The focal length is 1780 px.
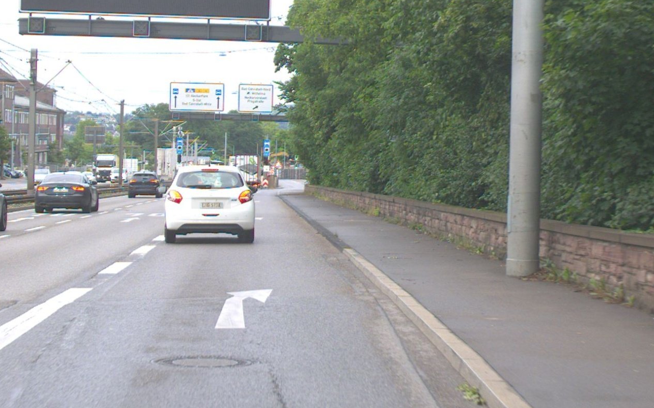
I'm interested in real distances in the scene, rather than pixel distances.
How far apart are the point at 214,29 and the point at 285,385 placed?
43.0m

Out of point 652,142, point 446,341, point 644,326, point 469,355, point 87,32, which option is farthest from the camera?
point 87,32

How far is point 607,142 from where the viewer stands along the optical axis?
21.1 m

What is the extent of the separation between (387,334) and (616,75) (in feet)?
23.1

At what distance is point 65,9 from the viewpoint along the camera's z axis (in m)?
53.3

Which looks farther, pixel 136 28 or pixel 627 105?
pixel 136 28

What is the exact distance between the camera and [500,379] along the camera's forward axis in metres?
11.0

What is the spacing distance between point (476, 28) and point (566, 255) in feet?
21.6

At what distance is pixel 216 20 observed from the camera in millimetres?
53983

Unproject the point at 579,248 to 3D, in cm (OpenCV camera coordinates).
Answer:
(286, 50, 2024)

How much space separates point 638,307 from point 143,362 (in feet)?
18.9

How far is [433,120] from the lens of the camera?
1666 inches

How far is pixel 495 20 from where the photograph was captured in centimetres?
2550

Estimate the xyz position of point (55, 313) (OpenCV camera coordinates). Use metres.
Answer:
(-2.47, 0.99, 16.14)

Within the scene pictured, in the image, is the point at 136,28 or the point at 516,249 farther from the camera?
the point at 136,28

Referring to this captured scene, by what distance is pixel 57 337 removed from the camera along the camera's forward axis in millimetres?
14029

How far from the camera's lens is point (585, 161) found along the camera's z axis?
932 inches

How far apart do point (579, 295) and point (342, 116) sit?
60.9 meters

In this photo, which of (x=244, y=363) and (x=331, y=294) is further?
(x=331, y=294)

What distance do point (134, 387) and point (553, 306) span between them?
21.0ft

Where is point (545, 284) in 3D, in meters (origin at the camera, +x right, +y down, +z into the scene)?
(2.43, 0.89, 19.81)

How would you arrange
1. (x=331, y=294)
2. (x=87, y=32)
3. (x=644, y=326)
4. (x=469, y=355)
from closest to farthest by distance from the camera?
(x=469, y=355)
(x=644, y=326)
(x=331, y=294)
(x=87, y=32)

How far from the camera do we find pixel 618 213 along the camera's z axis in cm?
2099
